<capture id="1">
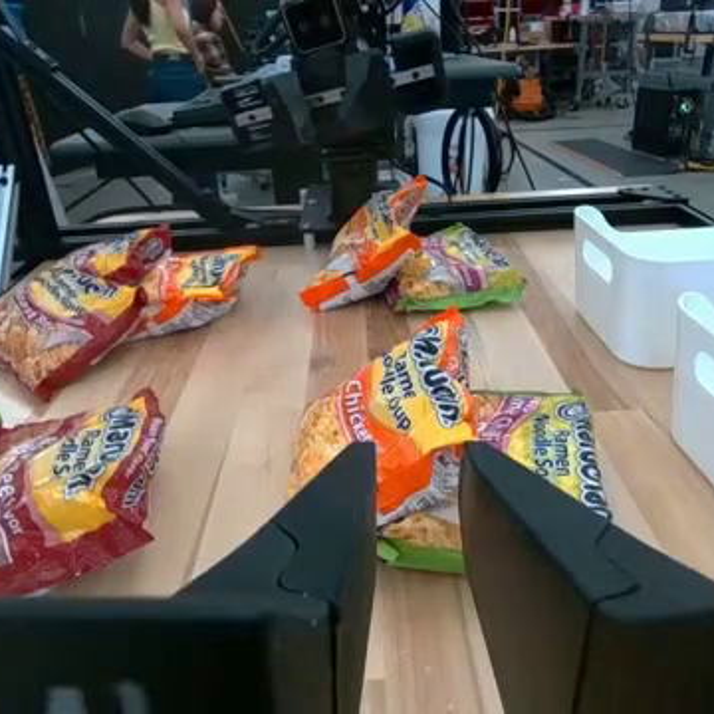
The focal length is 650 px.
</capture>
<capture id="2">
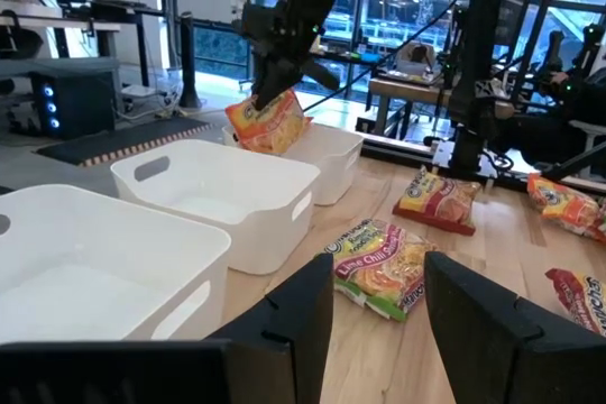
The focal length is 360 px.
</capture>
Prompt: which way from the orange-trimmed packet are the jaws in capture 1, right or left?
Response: right

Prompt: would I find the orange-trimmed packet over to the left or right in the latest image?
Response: right

